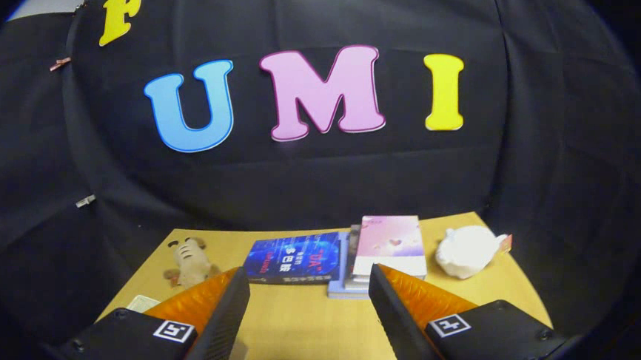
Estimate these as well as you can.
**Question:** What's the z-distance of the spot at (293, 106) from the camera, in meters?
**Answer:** 0.714 m

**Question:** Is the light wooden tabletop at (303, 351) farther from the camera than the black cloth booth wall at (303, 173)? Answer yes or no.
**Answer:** No

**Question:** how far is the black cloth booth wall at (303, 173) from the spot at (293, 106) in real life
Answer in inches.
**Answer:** 9.9 in

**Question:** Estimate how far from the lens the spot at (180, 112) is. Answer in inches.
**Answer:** 28.1 in

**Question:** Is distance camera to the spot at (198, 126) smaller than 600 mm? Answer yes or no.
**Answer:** No

